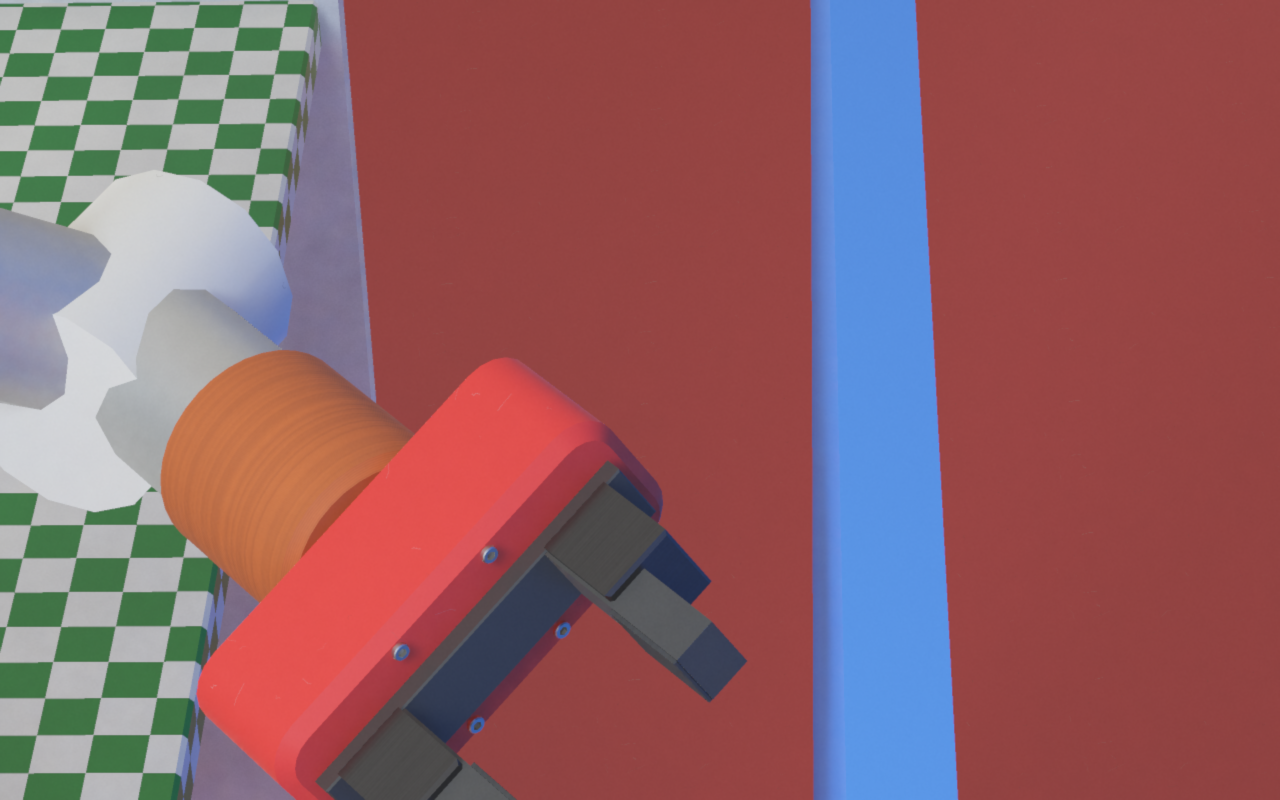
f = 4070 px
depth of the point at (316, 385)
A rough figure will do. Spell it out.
one hundred eleven centimetres
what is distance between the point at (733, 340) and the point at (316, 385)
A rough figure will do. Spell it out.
one hundred ninety centimetres
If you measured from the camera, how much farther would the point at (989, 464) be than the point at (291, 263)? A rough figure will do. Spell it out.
seventy-nine centimetres
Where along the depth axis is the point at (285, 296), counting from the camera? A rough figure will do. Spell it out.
one hundred twenty centimetres
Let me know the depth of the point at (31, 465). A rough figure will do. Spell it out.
one hundred eighteen centimetres
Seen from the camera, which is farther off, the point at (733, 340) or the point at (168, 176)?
the point at (733, 340)
